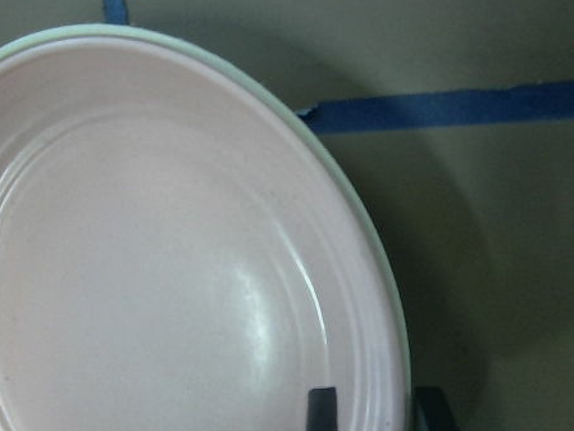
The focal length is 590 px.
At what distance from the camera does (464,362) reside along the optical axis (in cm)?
17.8

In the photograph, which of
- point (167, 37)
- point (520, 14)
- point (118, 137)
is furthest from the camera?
point (118, 137)

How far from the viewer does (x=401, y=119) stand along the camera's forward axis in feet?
0.569

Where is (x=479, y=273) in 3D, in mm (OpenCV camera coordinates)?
(57, 17, 172)

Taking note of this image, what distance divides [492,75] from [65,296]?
0.167m

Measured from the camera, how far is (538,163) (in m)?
0.160

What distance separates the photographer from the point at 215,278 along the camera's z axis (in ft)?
0.654

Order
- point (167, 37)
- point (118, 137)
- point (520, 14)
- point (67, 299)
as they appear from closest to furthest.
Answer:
point (520, 14)
point (167, 37)
point (118, 137)
point (67, 299)

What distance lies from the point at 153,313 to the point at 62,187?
0.055 m

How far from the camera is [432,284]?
178 millimetres

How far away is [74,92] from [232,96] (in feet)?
0.192

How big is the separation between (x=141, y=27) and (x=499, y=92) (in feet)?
0.392

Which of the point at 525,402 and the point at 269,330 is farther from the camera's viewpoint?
the point at 269,330

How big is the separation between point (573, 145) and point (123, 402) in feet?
0.575

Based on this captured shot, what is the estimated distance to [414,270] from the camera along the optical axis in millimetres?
180

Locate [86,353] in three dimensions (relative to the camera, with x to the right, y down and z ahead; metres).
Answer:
(-0.074, 0.051, 0.226)

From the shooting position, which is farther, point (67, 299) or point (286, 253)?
point (67, 299)

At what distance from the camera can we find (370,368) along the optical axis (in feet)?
0.558

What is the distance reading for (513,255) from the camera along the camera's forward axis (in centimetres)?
16.7

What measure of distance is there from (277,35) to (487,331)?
11.1 cm

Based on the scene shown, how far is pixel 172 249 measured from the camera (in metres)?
0.204

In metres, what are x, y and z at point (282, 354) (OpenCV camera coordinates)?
(-0.001, 0.045, 0.192)

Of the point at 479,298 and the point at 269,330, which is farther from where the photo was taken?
the point at 269,330
